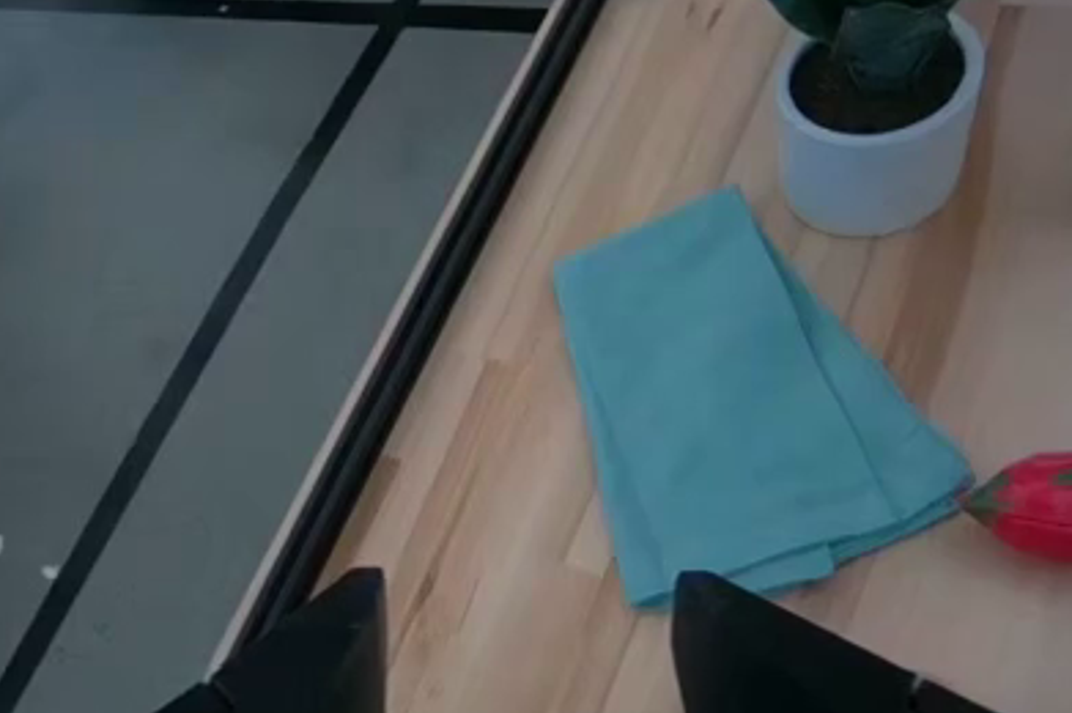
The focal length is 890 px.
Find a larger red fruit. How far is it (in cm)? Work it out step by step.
Pixel: (1067, 503)
Endpoints: (1066, 453), (1066, 560)
Size in pixels = 560 - 453 = 107 px
Physical size ≈ 4.4 cm
Distance from the camera = focal length * physical size / size in pixels = 890 * 4.4 / 107 = 36.6 cm
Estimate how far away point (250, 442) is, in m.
1.669
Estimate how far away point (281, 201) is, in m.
1.929
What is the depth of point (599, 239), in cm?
54.7
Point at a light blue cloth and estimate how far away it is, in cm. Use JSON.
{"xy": [777, 467], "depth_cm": 43.8}
